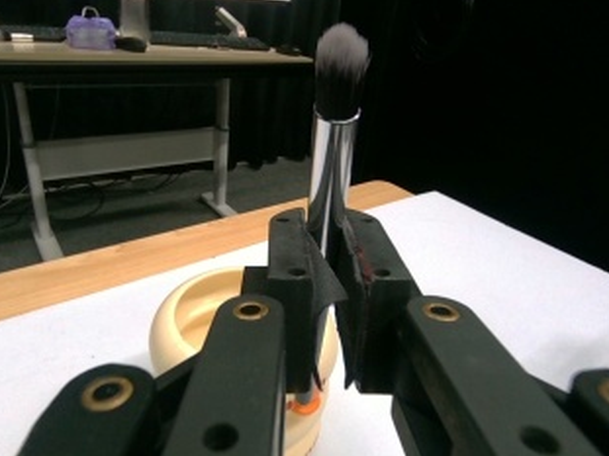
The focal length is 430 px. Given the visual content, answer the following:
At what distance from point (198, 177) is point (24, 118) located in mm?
1048

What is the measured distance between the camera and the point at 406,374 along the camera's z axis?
0.08 meters

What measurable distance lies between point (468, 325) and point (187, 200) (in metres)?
2.05

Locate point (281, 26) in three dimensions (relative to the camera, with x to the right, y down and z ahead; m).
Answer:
(-0.116, -0.978, 2.045)

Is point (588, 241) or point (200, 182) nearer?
point (588, 241)

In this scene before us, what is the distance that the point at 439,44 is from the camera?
4.446 feet

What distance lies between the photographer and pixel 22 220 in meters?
1.70

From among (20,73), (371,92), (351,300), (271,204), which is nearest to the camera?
(351,300)

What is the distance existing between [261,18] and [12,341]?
197.7 centimetres

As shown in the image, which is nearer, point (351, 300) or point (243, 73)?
point (351, 300)

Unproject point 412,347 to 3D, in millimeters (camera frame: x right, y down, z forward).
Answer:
(18, 20, 72)

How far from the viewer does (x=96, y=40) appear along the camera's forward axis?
1068 mm

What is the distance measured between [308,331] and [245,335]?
0.061 feet

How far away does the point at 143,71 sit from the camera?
1008 mm

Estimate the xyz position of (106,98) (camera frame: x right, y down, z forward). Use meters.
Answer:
(-0.710, -0.464, 1.477)

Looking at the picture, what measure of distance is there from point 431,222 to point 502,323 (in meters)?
0.19

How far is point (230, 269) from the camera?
0.863ft

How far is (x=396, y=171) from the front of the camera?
5.220 feet

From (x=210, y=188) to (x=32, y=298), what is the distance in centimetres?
182.3

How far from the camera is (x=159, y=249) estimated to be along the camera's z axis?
0.47m

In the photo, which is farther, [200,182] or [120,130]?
[200,182]

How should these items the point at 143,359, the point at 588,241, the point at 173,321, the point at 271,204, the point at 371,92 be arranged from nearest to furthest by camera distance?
the point at 173,321 → the point at 143,359 → the point at 588,241 → the point at 371,92 → the point at 271,204

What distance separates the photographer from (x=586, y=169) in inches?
41.27
